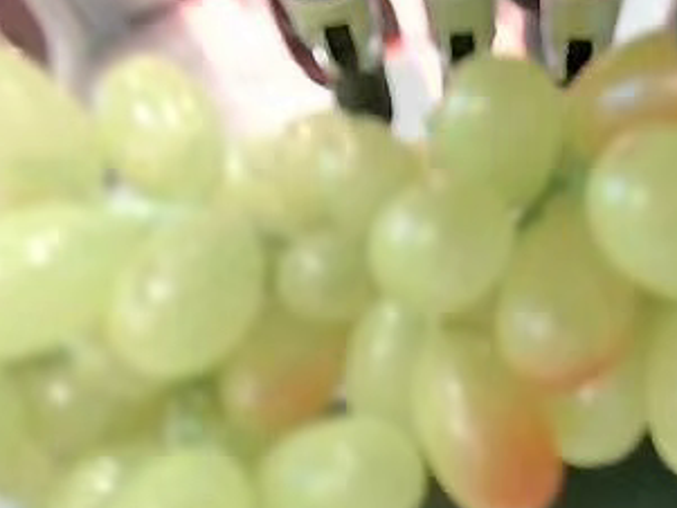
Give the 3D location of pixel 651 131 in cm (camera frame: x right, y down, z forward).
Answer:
(3.8, -1.5, 8.1)

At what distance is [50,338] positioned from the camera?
10.9 cm

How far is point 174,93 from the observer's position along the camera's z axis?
11.8 cm

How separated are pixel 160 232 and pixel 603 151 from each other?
0.200 feet

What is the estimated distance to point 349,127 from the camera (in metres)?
0.10

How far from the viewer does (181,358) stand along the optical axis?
0.10 m

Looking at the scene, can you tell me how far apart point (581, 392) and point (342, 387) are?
0.122ft

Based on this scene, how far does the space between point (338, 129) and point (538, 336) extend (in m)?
0.04

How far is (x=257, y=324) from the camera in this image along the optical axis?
10.9cm

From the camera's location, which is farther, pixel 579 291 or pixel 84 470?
pixel 84 470

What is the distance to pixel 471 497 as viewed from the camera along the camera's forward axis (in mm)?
93

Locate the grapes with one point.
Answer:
(331,320)

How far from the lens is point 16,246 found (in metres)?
0.11

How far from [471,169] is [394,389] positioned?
1.33 inches

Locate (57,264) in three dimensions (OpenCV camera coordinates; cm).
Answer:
(-3.7, 0.2, 10.7)

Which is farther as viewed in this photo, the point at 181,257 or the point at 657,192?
the point at 181,257

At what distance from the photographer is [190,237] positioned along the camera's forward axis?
0.339ft
